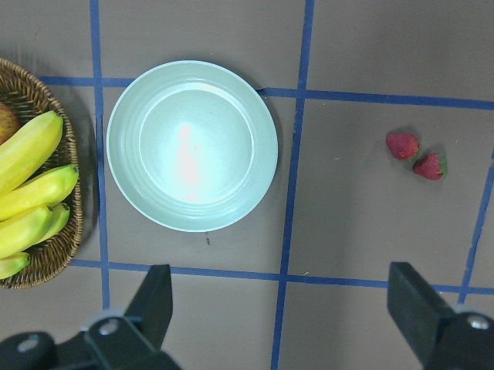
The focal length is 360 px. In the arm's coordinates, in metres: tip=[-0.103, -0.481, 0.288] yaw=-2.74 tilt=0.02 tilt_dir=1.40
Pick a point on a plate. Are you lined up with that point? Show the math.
Plate: at (193, 142)
Spot straight below the gripper: (270, 166)
Offset right in the image ≈ -0.092 m
Offset up in the image ≈ 0.028 m
Image right, in the arm's axes = (cos(yaw), sin(yaw)) = (cos(-2.74), sin(-2.74)) = (-0.920, -0.391)
Image up, in the arm's axes = (-sin(yaw), cos(yaw)) = (0.391, -0.920)
Move = offset right × image right + offset up × image up = -0.092 × (-0.920, -0.391) + 0.028 × (0.391, -0.920) = (0.096, 0.010) m
New position = tip + move = (-0.103, -0.481) + (0.096, 0.010) = (-0.007, -0.471) m
Length of the move = √(0.096² + 0.010²) = 0.097 m
Lined up (within 0.02 m)? 0.097 ≥ 0.02, so no
